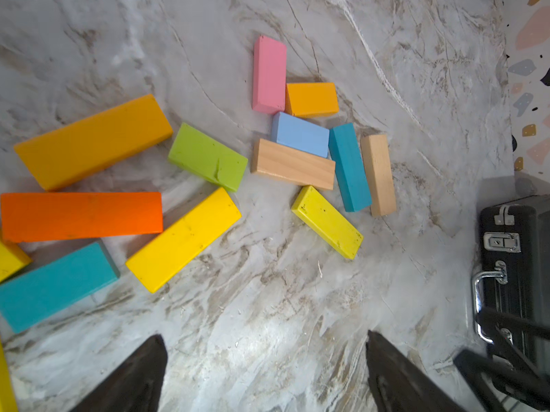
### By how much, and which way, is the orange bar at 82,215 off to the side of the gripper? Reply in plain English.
For the orange bar at 82,215: 0.124 metres to the left.

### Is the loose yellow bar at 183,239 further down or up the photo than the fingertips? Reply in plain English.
The loose yellow bar at 183,239 is further up in the photo.

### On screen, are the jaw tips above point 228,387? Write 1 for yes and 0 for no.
1.

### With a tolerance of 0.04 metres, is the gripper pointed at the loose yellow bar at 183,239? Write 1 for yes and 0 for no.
0

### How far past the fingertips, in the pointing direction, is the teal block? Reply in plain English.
0.052 metres.

